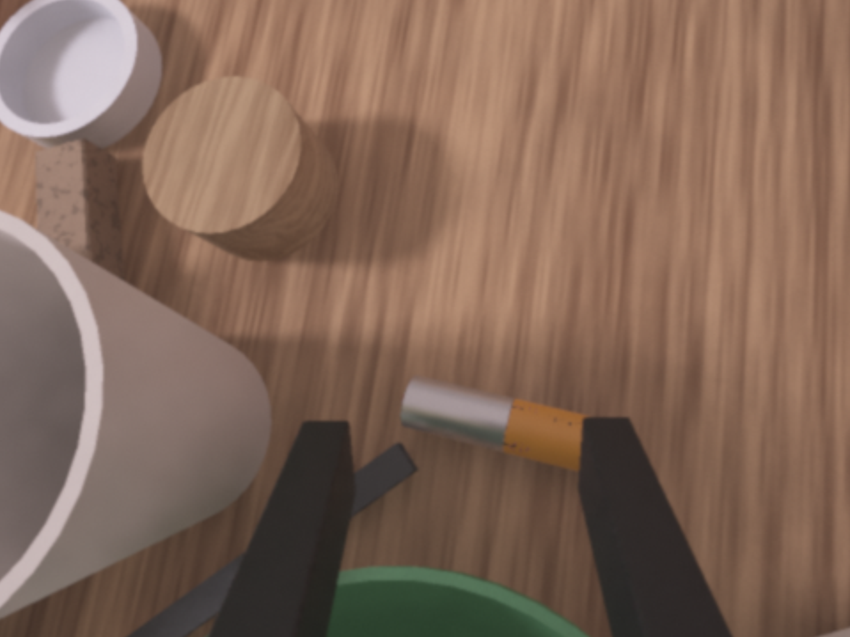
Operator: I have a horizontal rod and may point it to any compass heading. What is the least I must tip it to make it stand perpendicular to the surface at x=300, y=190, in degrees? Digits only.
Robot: 0
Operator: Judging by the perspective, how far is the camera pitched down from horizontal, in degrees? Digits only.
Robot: 74
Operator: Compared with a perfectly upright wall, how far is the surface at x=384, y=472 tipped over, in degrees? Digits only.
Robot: 90
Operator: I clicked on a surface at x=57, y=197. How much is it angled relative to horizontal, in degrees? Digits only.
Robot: 0
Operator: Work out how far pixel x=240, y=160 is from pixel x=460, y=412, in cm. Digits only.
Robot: 9
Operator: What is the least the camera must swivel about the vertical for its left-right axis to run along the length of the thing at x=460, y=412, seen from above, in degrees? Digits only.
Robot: 14
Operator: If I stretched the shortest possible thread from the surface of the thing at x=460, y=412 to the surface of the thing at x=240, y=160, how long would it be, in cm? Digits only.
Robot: 6
